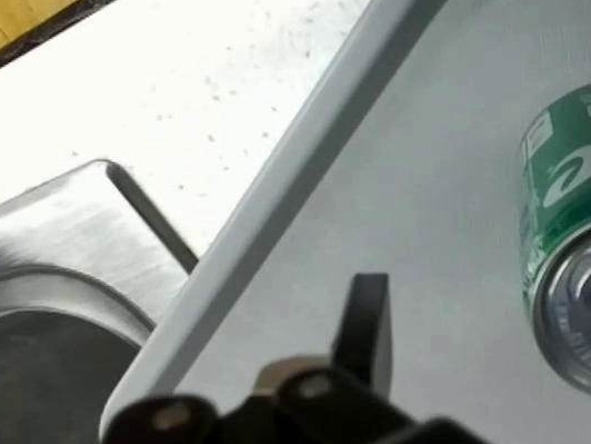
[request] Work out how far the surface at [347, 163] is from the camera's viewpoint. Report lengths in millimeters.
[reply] Approximately 293 mm
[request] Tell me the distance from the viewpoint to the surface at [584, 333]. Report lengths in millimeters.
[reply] Approximately 187 mm
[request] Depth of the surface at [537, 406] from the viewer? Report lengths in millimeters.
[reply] Approximately 321 mm
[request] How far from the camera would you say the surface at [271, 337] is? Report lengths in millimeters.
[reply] Approximately 332 mm
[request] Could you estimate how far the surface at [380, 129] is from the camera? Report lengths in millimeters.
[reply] Approximately 285 mm
